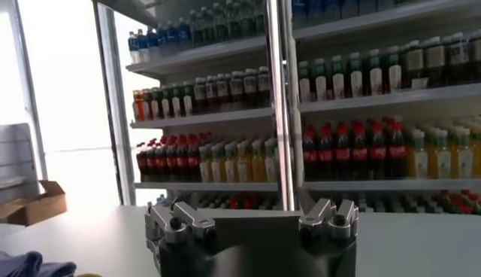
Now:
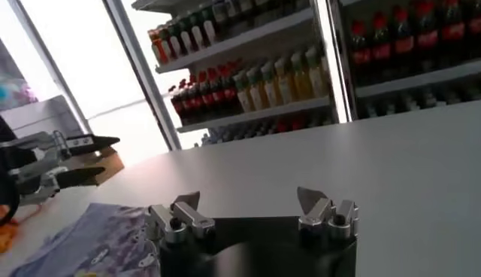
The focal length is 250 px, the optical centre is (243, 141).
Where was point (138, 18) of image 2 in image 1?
[129, 79]
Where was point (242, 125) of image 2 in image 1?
[198, 193]
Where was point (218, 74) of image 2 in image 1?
[187, 141]
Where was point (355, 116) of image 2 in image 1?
[299, 206]
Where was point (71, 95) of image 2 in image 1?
[37, 125]
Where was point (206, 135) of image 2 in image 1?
[162, 195]
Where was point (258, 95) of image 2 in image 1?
[218, 169]
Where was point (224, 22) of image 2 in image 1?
[201, 100]
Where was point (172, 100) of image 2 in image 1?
[138, 155]
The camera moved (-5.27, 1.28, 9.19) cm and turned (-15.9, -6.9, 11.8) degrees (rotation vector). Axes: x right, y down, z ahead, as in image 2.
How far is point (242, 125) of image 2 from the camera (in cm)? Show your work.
Match in image 1: (198, 193)
Lens distortion: small
Corrected for the turn = (198, 193) rotated by (15.9, 6.9, -11.8) degrees = (233, 128)
Parallax in x = 233 - 242 = -9 px, too small to triangulate
Estimated depth ≈ 154.2 cm
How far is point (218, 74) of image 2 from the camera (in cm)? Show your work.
Match in image 1: (187, 141)
Lens distortion: small
Corrected for the turn = (187, 141) rotated by (15.9, 6.9, -11.8) degrees = (211, 80)
Parallax in x = 211 - 218 = -7 px, too small to triangulate
Estimated depth ≈ 130.4 cm
